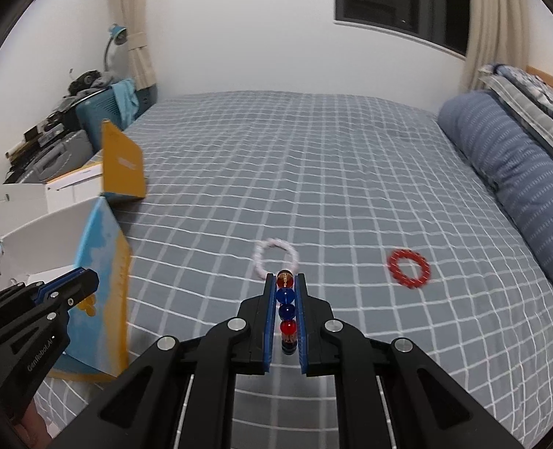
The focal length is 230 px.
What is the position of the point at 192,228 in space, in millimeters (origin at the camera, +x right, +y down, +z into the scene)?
(-144, 7, 370)

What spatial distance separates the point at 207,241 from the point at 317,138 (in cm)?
49.0

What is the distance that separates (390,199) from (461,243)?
0.184m

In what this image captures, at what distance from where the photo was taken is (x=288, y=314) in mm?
109

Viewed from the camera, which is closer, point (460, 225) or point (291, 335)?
point (291, 335)

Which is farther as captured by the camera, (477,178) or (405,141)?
(405,141)

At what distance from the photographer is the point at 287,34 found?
766 mm

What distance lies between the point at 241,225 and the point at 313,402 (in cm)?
28.6

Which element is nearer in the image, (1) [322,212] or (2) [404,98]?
(1) [322,212]

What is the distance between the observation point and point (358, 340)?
0.065 m

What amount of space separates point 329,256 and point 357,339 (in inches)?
10.42

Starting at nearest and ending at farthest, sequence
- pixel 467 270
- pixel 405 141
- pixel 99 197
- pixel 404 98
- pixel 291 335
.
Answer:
pixel 291 335, pixel 99 197, pixel 467 270, pixel 405 141, pixel 404 98

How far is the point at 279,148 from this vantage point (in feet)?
2.020

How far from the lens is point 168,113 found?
0.887 meters

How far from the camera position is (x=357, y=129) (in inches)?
28.66

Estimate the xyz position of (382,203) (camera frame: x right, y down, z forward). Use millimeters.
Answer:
(217, -44, 430)

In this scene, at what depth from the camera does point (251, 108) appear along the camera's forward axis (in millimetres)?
837

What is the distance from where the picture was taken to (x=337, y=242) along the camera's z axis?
347 millimetres

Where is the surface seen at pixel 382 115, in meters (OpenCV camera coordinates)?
(0.430, -0.451, 0.778)

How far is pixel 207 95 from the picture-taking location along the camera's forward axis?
0.964 metres

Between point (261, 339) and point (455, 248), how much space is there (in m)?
0.413

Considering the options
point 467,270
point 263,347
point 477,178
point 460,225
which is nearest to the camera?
point 263,347
